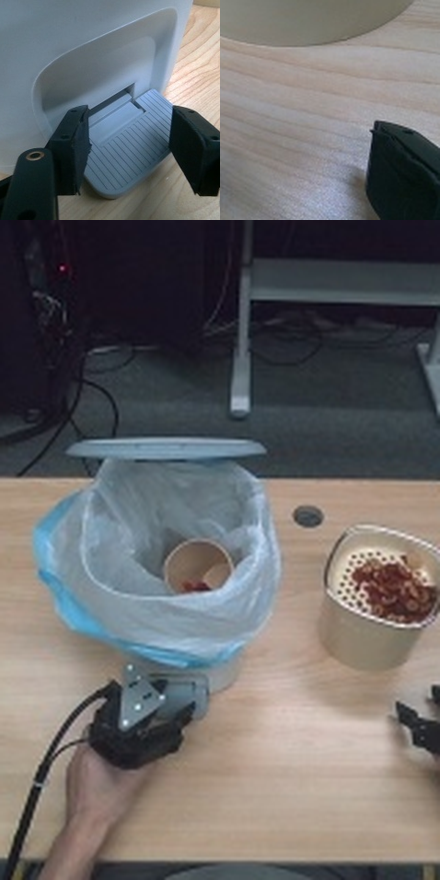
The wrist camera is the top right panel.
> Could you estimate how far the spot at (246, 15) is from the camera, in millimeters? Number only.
131
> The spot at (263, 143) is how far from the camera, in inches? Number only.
4.5
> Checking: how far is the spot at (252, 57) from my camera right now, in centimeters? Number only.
13.6
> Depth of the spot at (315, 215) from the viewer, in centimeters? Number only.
10.4
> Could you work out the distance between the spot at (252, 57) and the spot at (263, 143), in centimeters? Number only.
4.0
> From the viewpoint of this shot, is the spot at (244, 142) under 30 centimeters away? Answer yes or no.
yes
